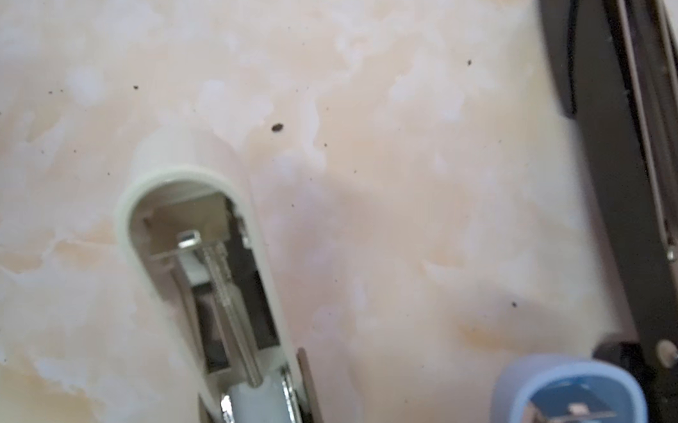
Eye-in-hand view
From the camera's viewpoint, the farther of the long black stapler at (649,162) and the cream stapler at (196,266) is the long black stapler.
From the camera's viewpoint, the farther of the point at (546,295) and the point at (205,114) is the point at (205,114).
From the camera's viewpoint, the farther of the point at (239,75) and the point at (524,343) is the point at (239,75).
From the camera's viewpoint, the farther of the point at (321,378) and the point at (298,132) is the point at (298,132).
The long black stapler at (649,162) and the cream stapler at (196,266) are 12 centimetres apart.
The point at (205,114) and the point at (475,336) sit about 11 centimetres from each other.
